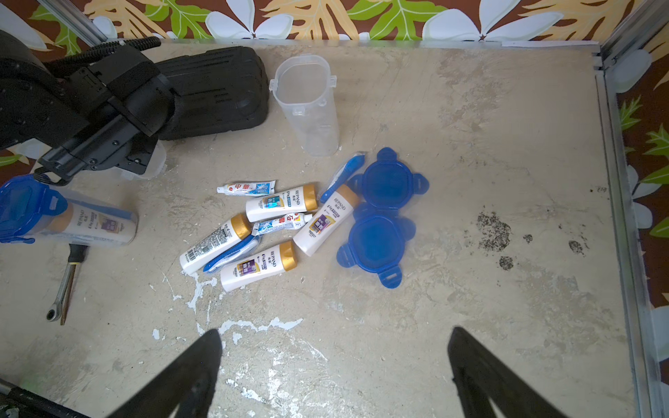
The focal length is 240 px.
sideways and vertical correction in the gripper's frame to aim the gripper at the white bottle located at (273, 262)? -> To center the white bottle located at (273, 262) on the tool axis, the gripper moves 9.4 cm left and 14.3 cm down.
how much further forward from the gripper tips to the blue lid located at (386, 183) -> Roughly 30.4 cm ahead of the tips.
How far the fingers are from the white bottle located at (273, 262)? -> It's 28.4 cm.
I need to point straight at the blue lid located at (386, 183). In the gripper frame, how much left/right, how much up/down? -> The sideways and vertical offset from the gripper's axis to the blue lid located at (386, 183) is 8.7 cm right and 5.3 cm down.
